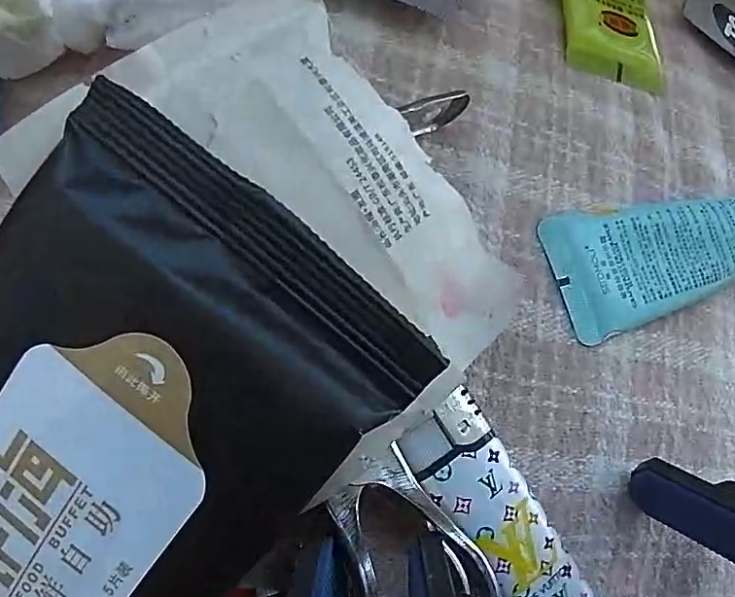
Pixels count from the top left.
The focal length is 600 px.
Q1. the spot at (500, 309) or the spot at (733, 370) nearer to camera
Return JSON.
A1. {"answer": "spot at (500, 309)"}

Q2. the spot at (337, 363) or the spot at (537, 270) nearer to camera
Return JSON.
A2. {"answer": "spot at (337, 363)"}

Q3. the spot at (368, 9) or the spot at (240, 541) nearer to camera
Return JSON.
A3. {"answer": "spot at (240, 541)"}

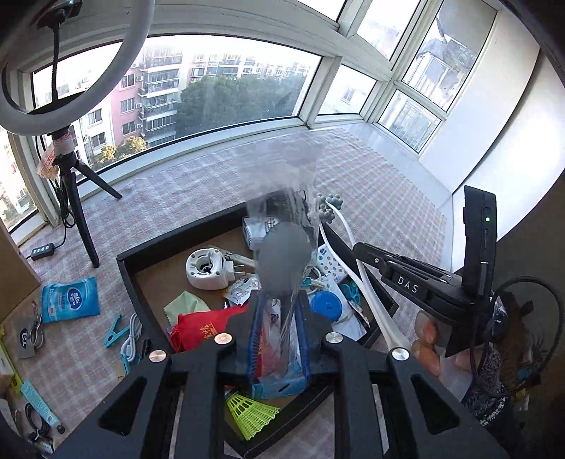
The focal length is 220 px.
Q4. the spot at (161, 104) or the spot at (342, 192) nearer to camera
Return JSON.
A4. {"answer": "spot at (161, 104)"}

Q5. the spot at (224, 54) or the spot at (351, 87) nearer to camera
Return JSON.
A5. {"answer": "spot at (224, 54)"}

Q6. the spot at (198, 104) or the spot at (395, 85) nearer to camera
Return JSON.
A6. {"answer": "spot at (198, 104)"}

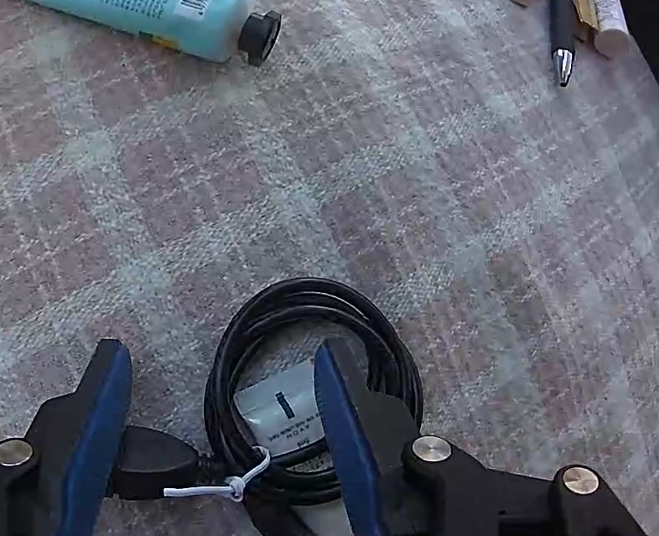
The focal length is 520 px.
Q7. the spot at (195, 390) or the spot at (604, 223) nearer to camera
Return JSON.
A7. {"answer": "spot at (195, 390)"}

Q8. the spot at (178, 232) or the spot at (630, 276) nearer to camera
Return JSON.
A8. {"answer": "spot at (178, 232)"}

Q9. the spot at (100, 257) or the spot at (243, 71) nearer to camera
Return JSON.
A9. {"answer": "spot at (100, 257)"}

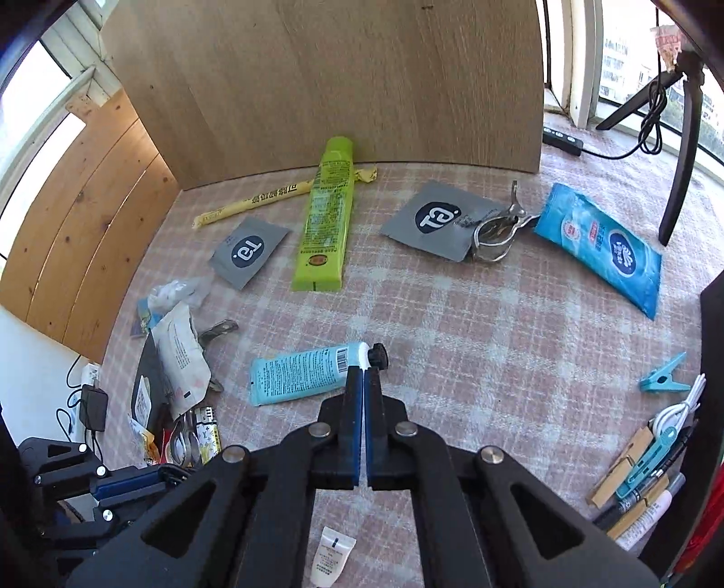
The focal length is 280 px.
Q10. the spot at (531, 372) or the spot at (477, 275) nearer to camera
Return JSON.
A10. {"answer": "spot at (531, 372)"}

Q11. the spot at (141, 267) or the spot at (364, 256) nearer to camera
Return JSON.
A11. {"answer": "spot at (364, 256)"}

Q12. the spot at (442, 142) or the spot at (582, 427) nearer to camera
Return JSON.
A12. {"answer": "spot at (582, 427)"}

